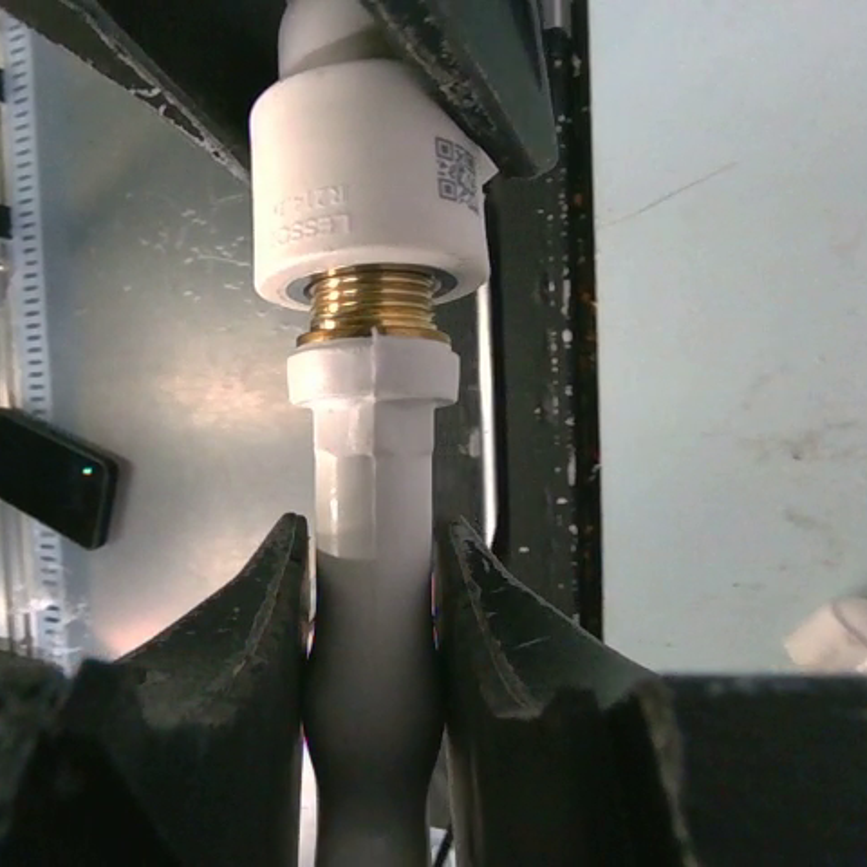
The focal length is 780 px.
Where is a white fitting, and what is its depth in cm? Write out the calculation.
Position in the image: (371, 172)
Edge pixels: (253, 155), (481, 150)
Span in pixels = sqrt((481 - 253)^2 + (155 - 150)^2) = 228 px
Real span: about 3.5 cm
Distance from the camera = focal length * real span / span in pixels = 780 * 3.5 / 228 = 12.0 cm
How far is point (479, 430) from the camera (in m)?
0.480
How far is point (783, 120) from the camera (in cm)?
38.9
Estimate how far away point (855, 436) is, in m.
0.382
